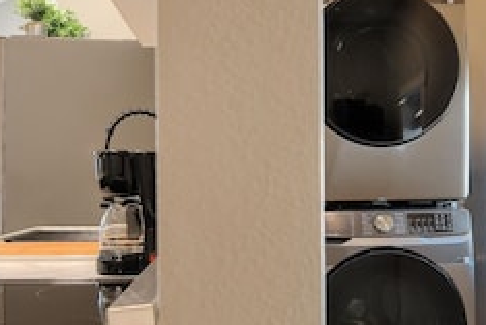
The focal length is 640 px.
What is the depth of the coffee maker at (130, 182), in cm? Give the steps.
Endpoints: (126, 110), (128, 276)
Real size ≈ 37.3 cm
Size in pixels = √((128 - 126)² + (276 - 110)²) = 166 px
Distance from the camera = focal length · real size / size in pixels = 640 · 37.3 / 166 = 143.8 cm
